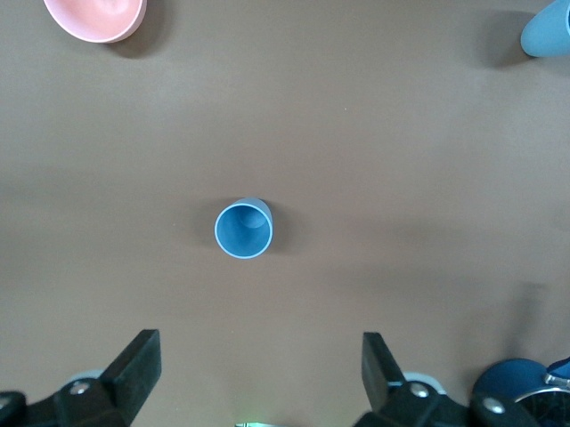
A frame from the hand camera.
If I drew a straight line from point (42, 133) to point (342, 198), how long would it be in cm? Answer in JSON.
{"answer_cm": 49.6}
How far from the camera would you say point (196, 206) is in cm? Answer in JSON.
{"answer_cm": 57.3}
How far is point (42, 133) from where the picture was taken in cm? Answer in JSON.
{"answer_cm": 54.9}
Pick the farther one: point (201, 40) or point (44, 232). Answer in JSON.
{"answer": "point (44, 232)"}
Estimate the distance from the camera to point (388, 194). Measure in cm. Answer in JSON.
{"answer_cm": 56.0}
So is point (180, 52) further from the camera than 87 cm, would you say? Answer in JSON.
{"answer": false}
Quick check: how far is point (201, 40) from point (196, 206) in cm? Answer in JSON.
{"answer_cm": 25.6}
Report the depth value at point (342, 198). Measure in cm. Answer in JSON.
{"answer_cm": 56.4}
